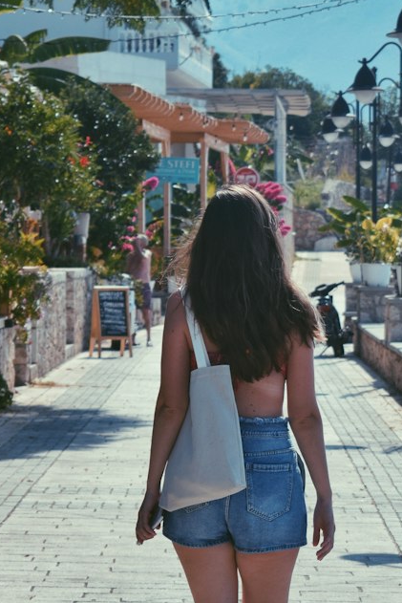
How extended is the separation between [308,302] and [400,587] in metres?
3.91

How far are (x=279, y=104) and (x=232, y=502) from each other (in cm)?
5451

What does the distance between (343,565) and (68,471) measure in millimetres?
4186

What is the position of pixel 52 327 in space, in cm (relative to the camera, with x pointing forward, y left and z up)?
(2417, 206, -36)

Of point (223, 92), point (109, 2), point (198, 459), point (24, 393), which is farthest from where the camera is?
point (223, 92)

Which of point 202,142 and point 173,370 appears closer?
point 173,370

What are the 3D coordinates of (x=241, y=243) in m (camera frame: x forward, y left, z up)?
(5.19, -0.12, 0.17)

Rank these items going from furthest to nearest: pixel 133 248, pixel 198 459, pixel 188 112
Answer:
pixel 188 112 → pixel 133 248 → pixel 198 459

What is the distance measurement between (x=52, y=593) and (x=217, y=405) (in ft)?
12.3

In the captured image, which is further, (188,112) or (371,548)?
(188,112)

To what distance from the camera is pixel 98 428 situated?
16.8 metres

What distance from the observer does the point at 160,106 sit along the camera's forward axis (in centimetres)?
3367

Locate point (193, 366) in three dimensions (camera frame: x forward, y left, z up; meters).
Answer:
(5.23, 0.02, -0.19)

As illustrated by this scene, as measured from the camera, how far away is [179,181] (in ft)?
117

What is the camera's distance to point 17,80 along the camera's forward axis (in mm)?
26330

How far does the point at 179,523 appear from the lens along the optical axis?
16.8 feet

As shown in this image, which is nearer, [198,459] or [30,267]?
[198,459]

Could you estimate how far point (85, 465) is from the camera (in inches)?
542

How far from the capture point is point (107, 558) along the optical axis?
961cm

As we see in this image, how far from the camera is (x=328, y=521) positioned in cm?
533

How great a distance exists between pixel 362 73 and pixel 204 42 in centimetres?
4950

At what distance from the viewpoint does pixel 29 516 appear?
11.1 metres

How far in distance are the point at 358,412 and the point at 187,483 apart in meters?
14.4
